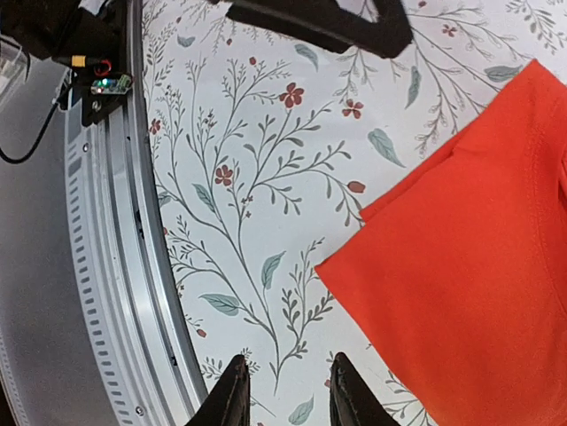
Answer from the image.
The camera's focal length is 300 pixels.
From the camera's point of view, is the floral cover at (258,177) or pixel (400,36) farther away?

the floral cover at (258,177)

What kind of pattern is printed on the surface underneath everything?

Flowers and leafy stems

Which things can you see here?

I can see a red-orange cloth, a floral-patterned cover, black gripper parts, a silvery metal frame and some wiring.

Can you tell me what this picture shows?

A bright red-orange piece of fabric lies on a white floral-patterned surface, with dark gripper parts and a metal frame edge around it.

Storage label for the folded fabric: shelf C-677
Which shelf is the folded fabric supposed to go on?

It should go on shelf C-677.

